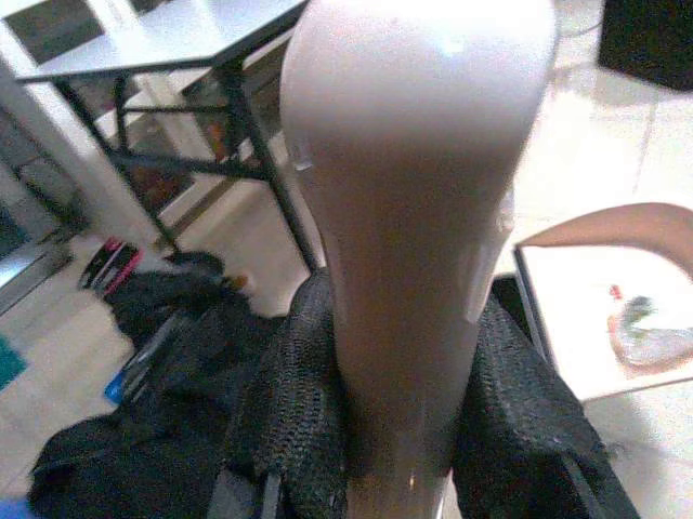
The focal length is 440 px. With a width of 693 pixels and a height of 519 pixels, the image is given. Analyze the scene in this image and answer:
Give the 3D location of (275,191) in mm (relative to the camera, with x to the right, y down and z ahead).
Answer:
(-136, -130, 812)

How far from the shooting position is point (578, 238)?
2.091 feet

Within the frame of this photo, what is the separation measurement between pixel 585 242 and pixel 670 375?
21.4 centimetres

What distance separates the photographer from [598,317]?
0.575 metres

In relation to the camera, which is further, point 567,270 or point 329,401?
point 567,270

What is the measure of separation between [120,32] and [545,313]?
3.412 ft

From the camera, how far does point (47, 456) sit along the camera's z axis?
2.073 feet

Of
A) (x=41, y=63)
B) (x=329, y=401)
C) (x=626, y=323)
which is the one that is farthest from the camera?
(x=41, y=63)

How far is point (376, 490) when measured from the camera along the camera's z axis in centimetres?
7.4

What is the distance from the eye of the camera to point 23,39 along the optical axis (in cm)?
119.3

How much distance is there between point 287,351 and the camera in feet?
0.209

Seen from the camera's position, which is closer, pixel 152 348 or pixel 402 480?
pixel 402 480

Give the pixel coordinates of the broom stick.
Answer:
(418, 195)

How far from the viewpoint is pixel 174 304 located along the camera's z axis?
0.930 metres

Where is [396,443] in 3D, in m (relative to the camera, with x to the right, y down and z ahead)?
(0.007, 0.027, 0.065)

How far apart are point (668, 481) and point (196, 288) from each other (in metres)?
0.900

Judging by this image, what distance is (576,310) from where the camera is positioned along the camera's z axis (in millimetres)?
591

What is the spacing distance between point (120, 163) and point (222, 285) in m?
0.464
